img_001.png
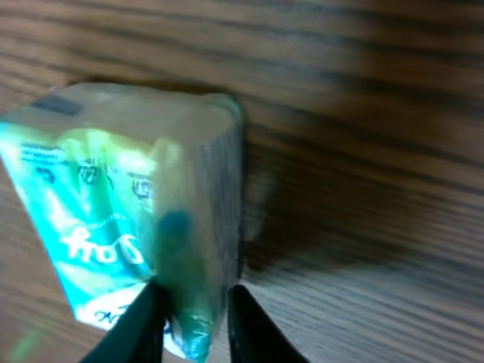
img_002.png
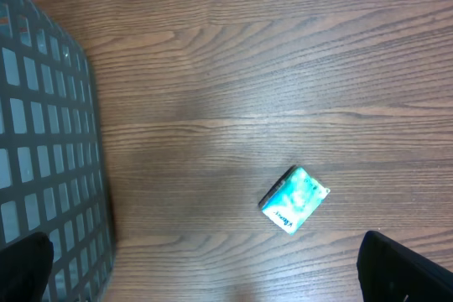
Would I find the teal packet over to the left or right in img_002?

Right

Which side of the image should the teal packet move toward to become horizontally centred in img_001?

Right

